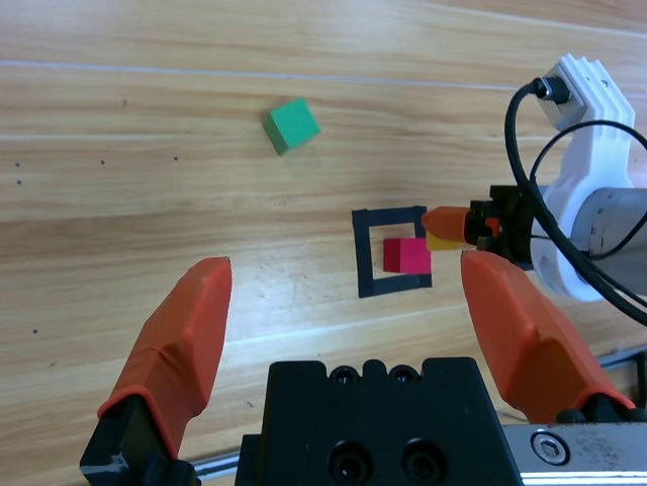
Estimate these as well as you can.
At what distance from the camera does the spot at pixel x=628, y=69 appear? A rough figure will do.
approx. 62 centimeters

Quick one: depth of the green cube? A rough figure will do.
approx. 40 centimeters

